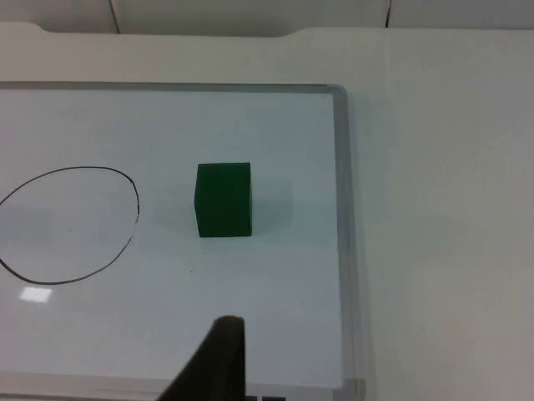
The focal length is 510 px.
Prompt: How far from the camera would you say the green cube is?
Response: Close to 43.6cm.

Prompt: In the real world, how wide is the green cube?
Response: 4.8cm wide.

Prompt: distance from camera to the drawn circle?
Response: It's 49.3cm away.

